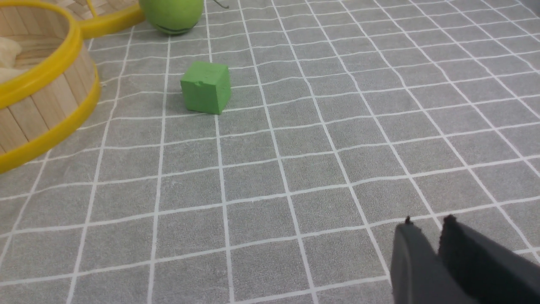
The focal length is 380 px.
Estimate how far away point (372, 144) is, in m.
0.325
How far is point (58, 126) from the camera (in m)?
0.334
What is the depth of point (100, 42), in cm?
48.1
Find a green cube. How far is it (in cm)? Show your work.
Position in the image: (205, 81)
Opposite edges: (180, 83), (230, 91)
Apparent size = √((230 - 180)² + (91 - 83)²) = 51 px
Real size ≈ 4.7 cm
Depth = focal length · real size / apparent size = 380 · 4.7 / 51 = 35.0 cm
